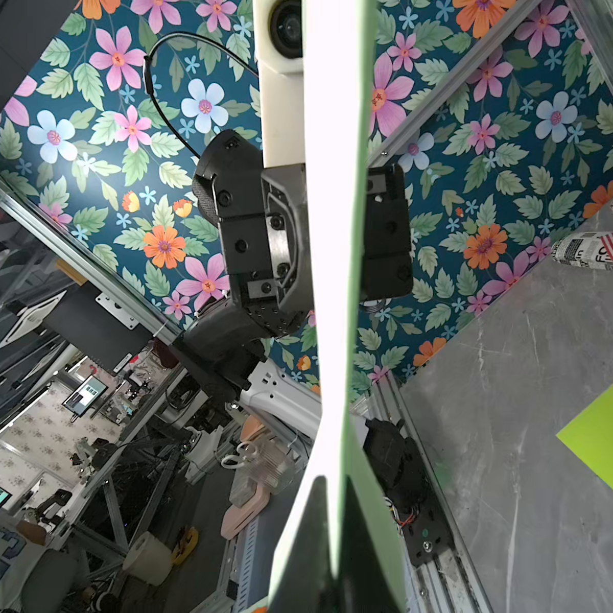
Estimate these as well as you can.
To point right at the marble near column 570, row 550, I need to shift 273 millimetres right and 317 millimetres down.
Measured along the approach axis, the fingertips are short of the marble near column 570, row 550 by 165 millimetres.
